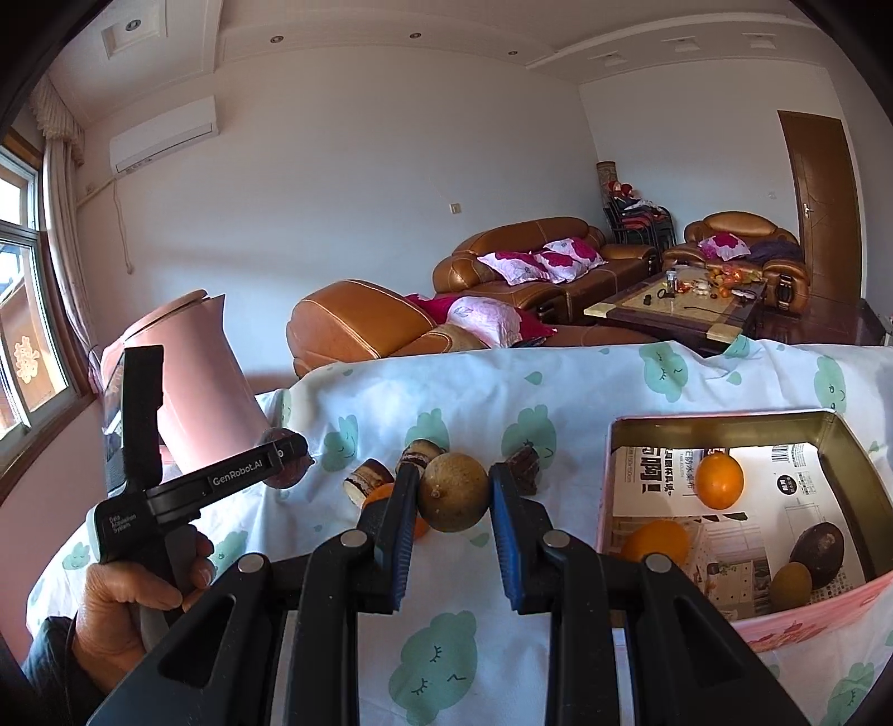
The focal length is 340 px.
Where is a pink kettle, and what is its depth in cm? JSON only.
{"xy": [209, 417], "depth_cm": 30.3}
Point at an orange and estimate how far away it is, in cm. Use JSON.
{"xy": [662, 535], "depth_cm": 13.9}
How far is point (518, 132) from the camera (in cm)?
279.7
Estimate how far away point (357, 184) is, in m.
2.149
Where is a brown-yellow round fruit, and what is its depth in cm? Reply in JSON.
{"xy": [454, 490], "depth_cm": 10.7}
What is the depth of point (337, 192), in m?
2.084
